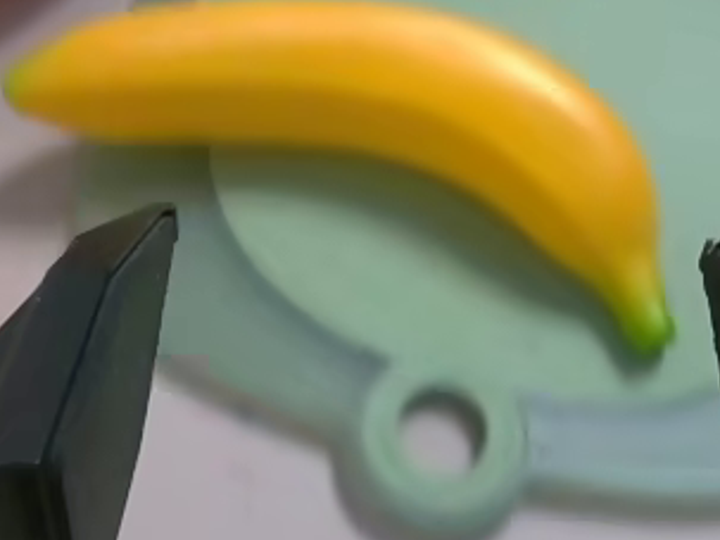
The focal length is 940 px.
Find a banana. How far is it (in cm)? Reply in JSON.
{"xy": [364, 96], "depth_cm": 20.9}
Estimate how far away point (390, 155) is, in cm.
23.1
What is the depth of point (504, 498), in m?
0.191
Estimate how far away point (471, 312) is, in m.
0.212
